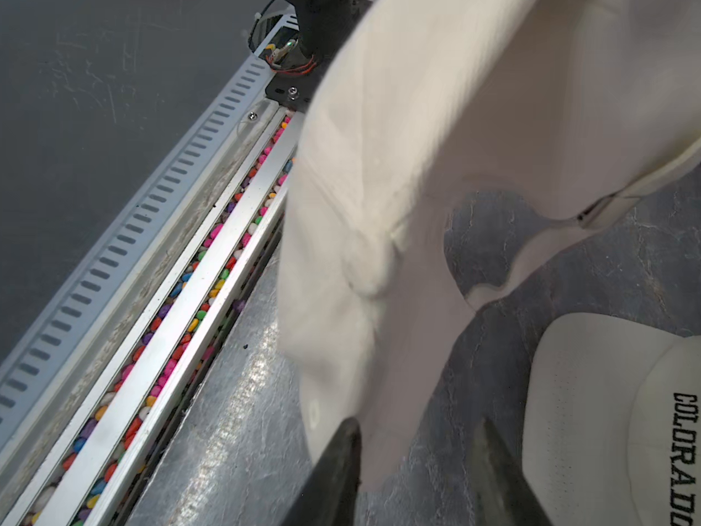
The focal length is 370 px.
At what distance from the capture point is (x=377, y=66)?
0.315ft

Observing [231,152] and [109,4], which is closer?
[231,152]

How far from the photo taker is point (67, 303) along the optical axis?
35.5cm

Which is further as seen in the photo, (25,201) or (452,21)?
(25,201)

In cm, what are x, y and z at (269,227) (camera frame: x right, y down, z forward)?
(-7.4, -3.4, 37.2)

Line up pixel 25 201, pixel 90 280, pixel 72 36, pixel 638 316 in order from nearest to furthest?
pixel 638 316, pixel 90 280, pixel 25 201, pixel 72 36

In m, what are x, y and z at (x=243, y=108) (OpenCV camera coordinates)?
(-0.116, -0.164, 0.431)

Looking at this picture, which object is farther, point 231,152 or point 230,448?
point 231,152

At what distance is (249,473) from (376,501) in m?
0.091

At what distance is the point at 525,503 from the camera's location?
6.6cm

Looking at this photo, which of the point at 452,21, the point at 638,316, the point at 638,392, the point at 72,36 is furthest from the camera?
the point at 72,36

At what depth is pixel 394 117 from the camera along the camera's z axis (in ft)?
0.295

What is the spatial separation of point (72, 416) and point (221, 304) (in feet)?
0.393

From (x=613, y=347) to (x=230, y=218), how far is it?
0.363m

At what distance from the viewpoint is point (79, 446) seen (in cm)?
31.4

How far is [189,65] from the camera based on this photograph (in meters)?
0.464

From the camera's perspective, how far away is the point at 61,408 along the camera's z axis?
0.322m

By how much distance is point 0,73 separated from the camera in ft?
1.547

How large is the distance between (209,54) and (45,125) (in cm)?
17.9

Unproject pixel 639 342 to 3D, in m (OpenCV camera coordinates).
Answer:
(0.247, 0.064, 0.288)

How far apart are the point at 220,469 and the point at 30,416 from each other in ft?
0.479

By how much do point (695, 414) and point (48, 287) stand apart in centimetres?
50.0

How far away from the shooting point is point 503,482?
7.1cm
